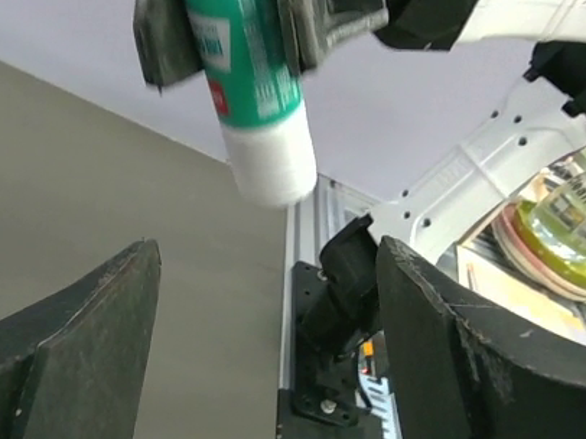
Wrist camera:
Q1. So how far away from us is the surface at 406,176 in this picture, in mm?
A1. Around 877mm.

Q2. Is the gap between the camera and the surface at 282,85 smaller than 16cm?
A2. Yes.

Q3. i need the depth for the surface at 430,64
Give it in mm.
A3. Around 759mm.

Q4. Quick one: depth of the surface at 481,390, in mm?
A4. Around 77mm.

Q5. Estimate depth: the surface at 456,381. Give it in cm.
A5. Around 8.6cm.

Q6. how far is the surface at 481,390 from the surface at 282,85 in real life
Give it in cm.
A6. Around 6.6cm.

